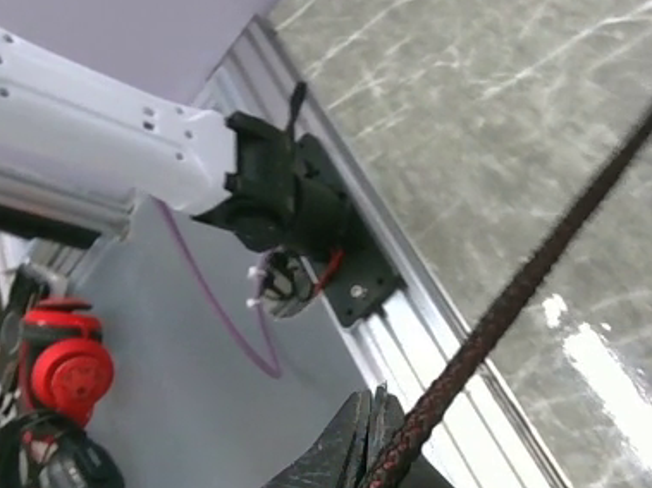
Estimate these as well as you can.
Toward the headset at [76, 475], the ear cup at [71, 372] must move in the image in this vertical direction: down.
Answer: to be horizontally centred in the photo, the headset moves right.
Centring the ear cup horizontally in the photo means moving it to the right.
